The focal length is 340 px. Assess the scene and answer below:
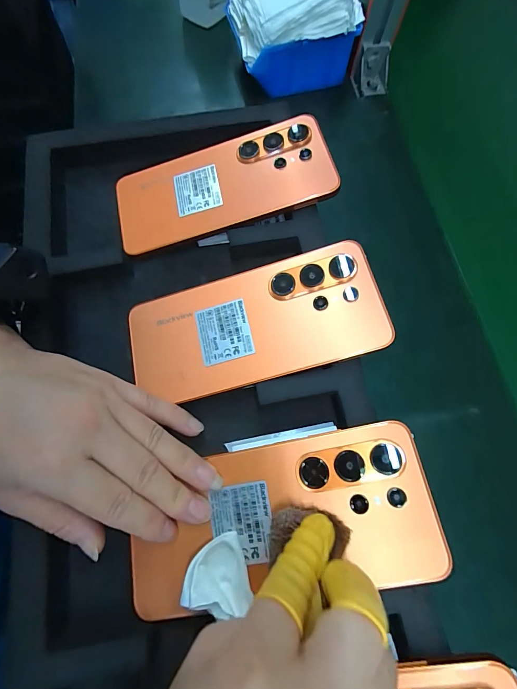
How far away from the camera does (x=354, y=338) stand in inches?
8.35

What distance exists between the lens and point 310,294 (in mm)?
223

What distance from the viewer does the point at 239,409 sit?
23.7 centimetres

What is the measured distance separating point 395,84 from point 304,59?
80.0 cm

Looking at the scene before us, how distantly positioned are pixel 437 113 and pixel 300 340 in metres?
1.142

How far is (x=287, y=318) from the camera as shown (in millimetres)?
224

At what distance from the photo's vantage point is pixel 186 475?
20.0cm

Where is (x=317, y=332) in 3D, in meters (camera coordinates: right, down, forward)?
(0.038, -0.008, 0.219)

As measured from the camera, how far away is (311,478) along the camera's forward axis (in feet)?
0.644

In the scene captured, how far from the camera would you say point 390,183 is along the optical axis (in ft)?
1.189

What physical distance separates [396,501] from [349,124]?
395 mm

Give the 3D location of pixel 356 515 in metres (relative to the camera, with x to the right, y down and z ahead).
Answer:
(0.052, 0.091, 0.190)

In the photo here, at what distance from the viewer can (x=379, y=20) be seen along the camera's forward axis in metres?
0.362

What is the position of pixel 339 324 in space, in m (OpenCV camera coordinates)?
(0.052, -0.014, 0.217)

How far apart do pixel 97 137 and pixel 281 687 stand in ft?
1.164

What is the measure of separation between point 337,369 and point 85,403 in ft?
0.478

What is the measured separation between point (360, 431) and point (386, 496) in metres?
0.035

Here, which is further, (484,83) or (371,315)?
(484,83)

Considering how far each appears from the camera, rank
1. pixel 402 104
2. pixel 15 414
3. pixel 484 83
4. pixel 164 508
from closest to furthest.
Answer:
pixel 15 414 < pixel 164 508 < pixel 484 83 < pixel 402 104

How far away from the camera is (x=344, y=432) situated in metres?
0.201

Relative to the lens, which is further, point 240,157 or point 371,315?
point 240,157

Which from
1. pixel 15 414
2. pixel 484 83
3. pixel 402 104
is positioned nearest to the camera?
pixel 15 414

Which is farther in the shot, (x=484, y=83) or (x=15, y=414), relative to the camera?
(x=484, y=83)
